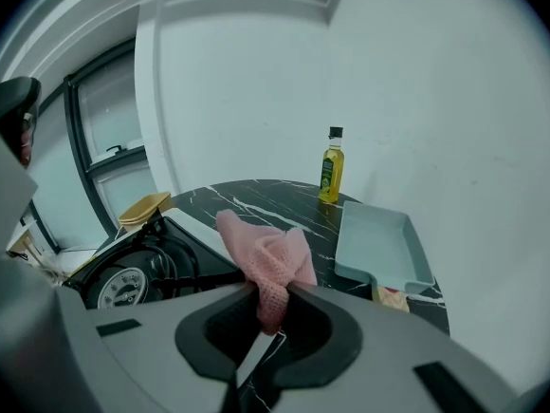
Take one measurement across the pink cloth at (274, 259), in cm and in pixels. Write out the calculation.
Physical size ≈ 5.2 cm
Endpoints: (243, 274), (307, 245)
Size in pixels = √((307 - 243)² + (274 - 245)²) = 70 px
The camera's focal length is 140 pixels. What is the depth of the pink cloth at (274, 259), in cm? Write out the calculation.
Distance from the camera = focal length × physical size / size in pixels = 140 × 5.2 / 70 = 10.4 cm
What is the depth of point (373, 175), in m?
0.543
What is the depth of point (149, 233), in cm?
16.6
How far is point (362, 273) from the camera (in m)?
0.175
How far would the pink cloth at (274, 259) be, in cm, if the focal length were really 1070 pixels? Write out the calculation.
Distance from the camera = focal length × physical size / size in pixels = 1070 × 5.2 / 70 = 79.5 cm
